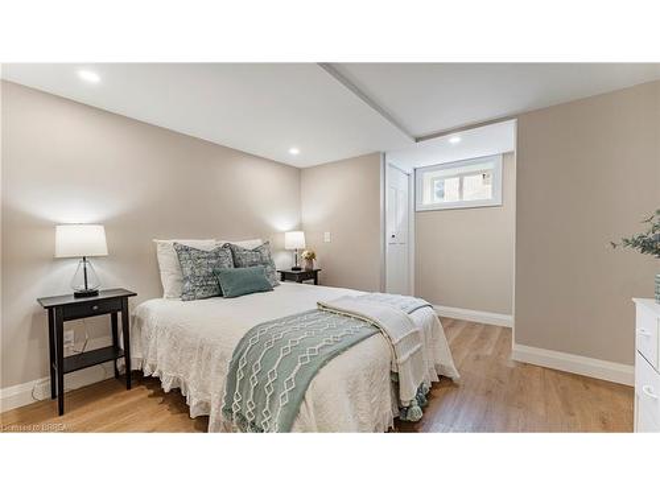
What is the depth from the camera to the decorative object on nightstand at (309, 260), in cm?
387.1
